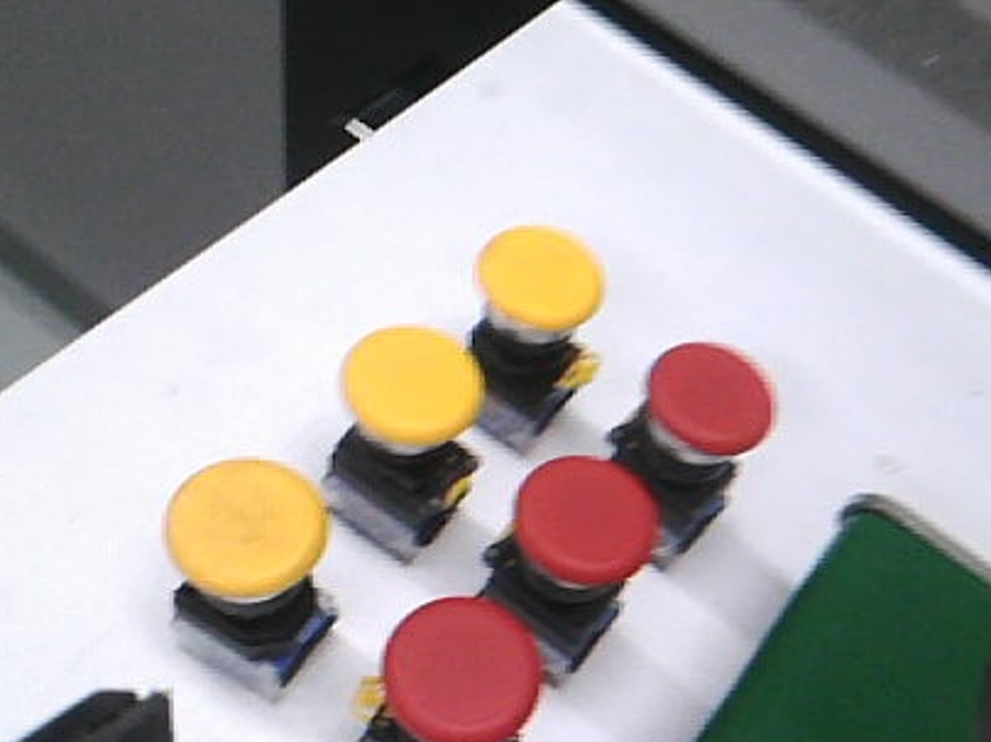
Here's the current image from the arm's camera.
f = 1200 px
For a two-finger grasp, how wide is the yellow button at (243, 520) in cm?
3.7 cm
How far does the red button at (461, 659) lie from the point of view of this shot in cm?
28.1 cm
